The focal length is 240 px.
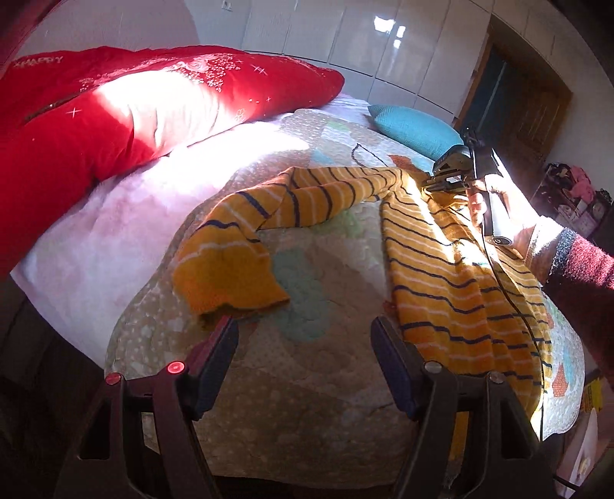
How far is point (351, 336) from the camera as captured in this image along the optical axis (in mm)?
174

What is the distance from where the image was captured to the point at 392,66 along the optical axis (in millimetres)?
1462

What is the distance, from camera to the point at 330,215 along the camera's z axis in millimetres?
273

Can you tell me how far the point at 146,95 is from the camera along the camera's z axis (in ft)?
0.686

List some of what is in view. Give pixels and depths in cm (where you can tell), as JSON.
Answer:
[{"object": "cable", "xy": [503, 288]}, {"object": "red pillow", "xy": [114, 114]}, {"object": "patterned quilt", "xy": [307, 368], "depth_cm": 15.0}, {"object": "teal pillow", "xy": [415, 127], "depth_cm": 58.7}, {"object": "small mustard-yellow sweater", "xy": [453, 261], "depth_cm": 27.9}]

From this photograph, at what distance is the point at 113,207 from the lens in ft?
0.687

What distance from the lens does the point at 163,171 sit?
0.289m

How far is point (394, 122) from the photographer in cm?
58.6

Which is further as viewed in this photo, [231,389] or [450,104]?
[450,104]

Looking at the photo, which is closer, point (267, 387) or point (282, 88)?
point (267, 387)

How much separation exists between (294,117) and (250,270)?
1.784ft

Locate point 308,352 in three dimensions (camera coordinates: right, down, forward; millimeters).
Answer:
(3, 67, 157)

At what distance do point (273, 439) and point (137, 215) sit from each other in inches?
10.20

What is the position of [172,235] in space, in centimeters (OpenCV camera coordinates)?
(-13.4, -2.2, 21.1)

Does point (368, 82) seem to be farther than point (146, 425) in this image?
Yes

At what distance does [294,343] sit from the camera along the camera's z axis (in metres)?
0.158

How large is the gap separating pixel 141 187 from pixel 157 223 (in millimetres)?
95

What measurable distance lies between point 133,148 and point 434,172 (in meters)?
0.471
